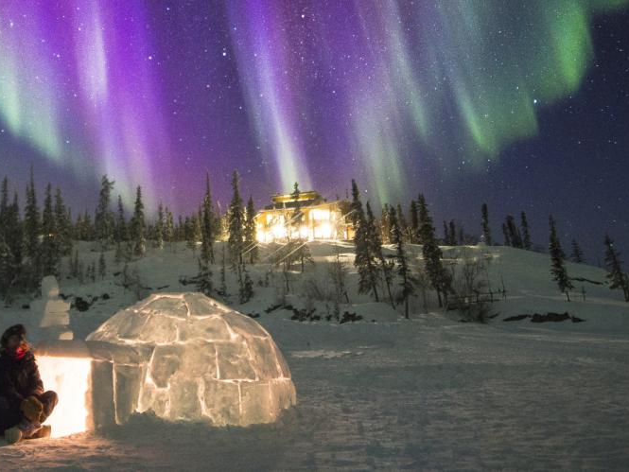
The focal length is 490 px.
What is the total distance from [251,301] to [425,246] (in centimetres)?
1821

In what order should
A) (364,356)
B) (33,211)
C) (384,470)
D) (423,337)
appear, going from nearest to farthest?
(384,470), (364,356), (423,337), (33,211)

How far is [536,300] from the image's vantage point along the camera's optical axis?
158 ft

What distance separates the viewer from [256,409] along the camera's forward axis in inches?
300

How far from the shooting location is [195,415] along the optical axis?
733 cm

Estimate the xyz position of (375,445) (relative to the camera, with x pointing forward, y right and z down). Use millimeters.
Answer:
(6660, 658, 2651)

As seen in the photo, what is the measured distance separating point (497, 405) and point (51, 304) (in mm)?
7994

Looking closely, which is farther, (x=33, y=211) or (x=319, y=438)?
(x=33, y=211)

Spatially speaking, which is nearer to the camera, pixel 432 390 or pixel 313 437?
pixel 313 437

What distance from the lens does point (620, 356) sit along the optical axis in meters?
19.7

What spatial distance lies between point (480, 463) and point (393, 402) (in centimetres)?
412

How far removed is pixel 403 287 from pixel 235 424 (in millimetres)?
44788

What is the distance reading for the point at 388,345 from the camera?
79.5 ft

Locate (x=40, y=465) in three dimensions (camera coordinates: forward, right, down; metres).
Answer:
(4.42, -2.79, 2.39)

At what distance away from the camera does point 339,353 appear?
20398 mm

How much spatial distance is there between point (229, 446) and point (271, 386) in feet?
6.38

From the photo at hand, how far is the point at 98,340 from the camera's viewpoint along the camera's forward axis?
7.12 metres

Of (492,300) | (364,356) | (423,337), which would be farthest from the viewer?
(492,300)

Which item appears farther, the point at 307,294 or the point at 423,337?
the point at 307,294

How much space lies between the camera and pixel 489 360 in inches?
706

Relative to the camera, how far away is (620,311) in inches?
1713

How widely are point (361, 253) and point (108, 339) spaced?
49762mm

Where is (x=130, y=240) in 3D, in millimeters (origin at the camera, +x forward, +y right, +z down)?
(73724, -29802, 787)
